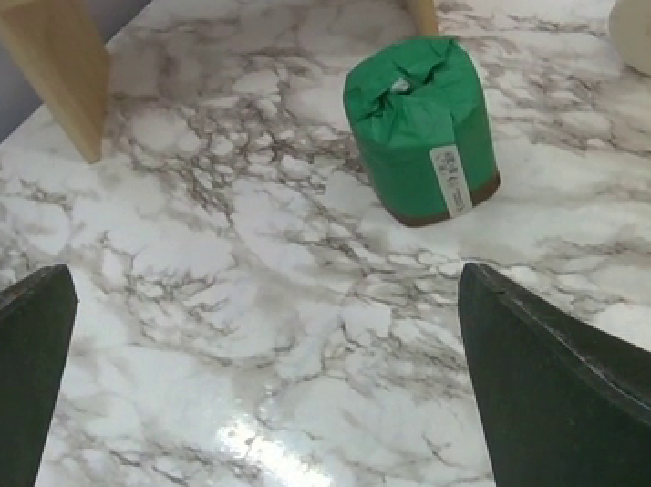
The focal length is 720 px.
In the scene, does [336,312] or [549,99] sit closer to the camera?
[336,312]

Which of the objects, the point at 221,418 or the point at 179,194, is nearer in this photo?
the point at 221,418

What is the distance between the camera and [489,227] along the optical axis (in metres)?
0.593

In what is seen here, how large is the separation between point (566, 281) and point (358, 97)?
209mm

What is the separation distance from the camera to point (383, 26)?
787 mm

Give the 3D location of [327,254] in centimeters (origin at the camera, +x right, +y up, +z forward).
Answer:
(0.1, -0.9, 62.0)

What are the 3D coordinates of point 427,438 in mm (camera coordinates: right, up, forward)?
(69, -133, 505)

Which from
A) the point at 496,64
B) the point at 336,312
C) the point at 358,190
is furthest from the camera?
the point at 496,64

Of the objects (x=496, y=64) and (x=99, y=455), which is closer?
(x=99, y=455)

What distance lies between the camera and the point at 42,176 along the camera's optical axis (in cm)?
78.3

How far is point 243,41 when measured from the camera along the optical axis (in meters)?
0.839

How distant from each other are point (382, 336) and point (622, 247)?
7.65 inches

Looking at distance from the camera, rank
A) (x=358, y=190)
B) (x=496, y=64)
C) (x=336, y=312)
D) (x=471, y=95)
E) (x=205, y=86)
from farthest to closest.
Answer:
(x=205, y=86)
(x=496, y=64)
(x=358, y=190)
(x=336, y=312)
(x=471, y=95)

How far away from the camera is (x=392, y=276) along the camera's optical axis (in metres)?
0.589

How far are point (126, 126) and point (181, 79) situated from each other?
0.087m

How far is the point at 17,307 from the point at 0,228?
699 mm

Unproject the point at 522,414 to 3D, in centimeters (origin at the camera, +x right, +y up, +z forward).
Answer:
(3.0, -2.6, 11.2)

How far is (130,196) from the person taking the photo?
727mm

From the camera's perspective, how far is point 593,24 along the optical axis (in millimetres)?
704

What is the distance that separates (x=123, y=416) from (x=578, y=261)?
0.376m

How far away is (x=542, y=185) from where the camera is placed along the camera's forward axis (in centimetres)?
60.5

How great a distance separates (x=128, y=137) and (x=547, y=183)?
448 millimetres

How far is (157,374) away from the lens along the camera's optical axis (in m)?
0.590
